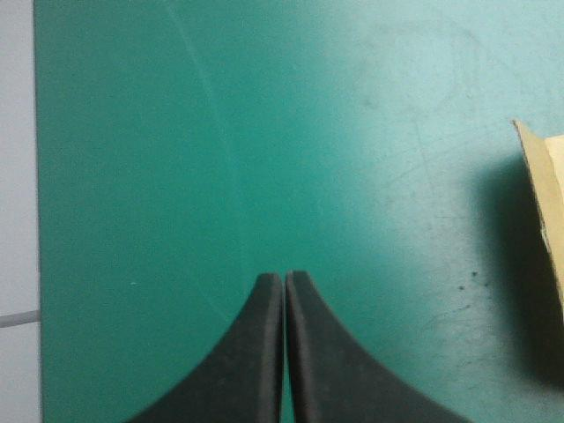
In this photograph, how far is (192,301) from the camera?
1.207 feet

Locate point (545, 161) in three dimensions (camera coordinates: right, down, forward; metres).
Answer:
(0.179, -0.019, 0.295)

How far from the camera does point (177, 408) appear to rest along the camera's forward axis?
0.06m

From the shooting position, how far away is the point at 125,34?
17.07 inches

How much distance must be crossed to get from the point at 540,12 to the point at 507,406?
284mm

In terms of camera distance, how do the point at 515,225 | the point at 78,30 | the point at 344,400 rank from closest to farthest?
the point at 344,400, the point at 515,225, the point at 78,30

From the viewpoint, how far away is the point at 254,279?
35.7 cm

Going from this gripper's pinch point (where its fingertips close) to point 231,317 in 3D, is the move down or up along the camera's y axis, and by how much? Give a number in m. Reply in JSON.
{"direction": "down", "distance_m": 0.073}

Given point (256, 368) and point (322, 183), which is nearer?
point (256, 368)

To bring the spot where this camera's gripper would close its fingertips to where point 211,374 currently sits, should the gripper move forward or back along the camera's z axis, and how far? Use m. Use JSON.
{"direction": "back", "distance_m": 0.048}

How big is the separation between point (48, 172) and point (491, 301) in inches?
15.91

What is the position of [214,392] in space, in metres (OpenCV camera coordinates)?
(-0.010, 0.030, 0.066)

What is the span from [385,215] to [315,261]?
65 mm

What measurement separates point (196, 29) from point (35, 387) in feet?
1.18

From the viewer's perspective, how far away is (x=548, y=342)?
0.29m

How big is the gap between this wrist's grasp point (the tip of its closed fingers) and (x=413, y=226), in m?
0.23

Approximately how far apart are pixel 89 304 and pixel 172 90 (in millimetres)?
209

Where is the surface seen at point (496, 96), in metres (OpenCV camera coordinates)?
(0.163, -0.070, 0.329)

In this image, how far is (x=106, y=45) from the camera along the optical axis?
17.23 inches

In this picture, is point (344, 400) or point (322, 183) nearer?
point (344, 400)

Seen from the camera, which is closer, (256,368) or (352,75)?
(256,368)

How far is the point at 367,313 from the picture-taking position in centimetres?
32.9

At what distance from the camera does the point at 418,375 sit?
0.31 meters

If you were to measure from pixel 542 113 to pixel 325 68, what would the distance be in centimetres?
16.7

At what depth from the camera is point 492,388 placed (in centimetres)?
30.0

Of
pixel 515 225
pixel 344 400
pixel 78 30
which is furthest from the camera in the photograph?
pixel 78 30

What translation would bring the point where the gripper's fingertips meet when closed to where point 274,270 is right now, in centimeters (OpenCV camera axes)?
(-0.5, 3.4, 23.3)
